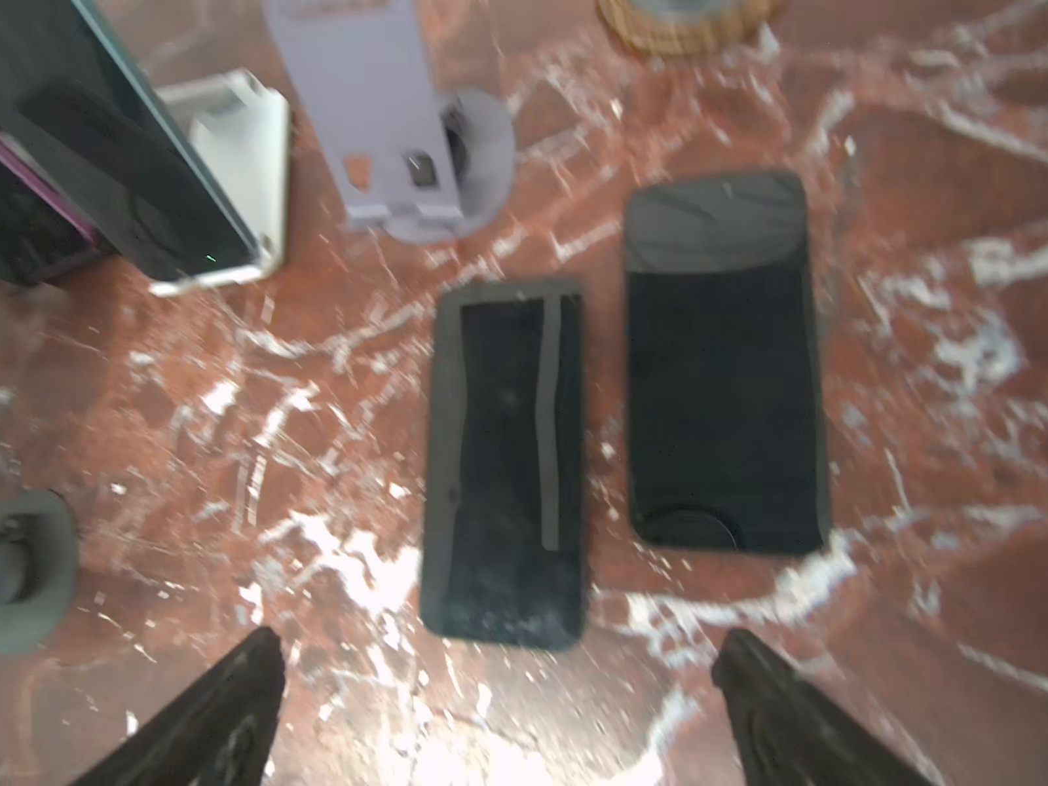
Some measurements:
**Quick one: in the image, is the black phone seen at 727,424 right of the pale purple plastic stand seen at 355,58 or left of it?**
right

**Is the black phone down or up from the pale purple plastic stand seen at 355,58, going by the image?**
down

